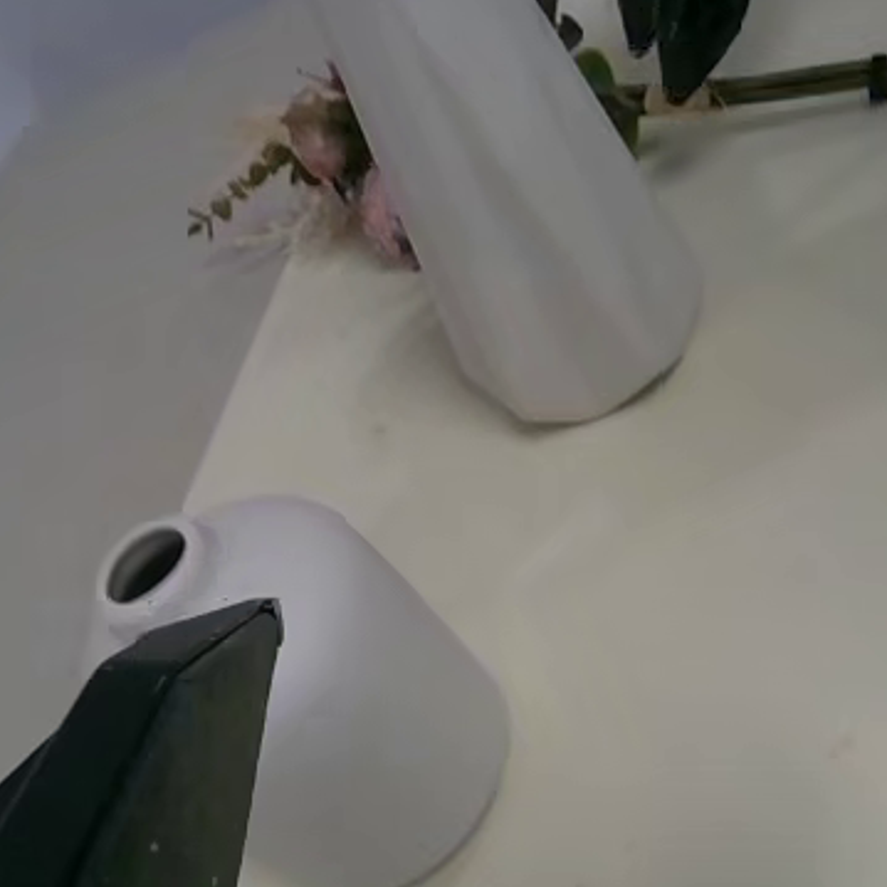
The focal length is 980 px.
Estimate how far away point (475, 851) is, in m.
0.24
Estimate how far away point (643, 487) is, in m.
0.28
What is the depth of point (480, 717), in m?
0.25
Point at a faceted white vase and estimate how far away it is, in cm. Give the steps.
Location: (567, 287)
Endpoints: (400, 213), (611, 127)
Span in the image = sqrt((611 - 400)**2 + (213 - 127)**2) = 228 px
Physical span ~ 6.3 cm
Distance from the camera = focal length * physical span / span in the image = 980 * 6.3 / 228 = 27.1 cm
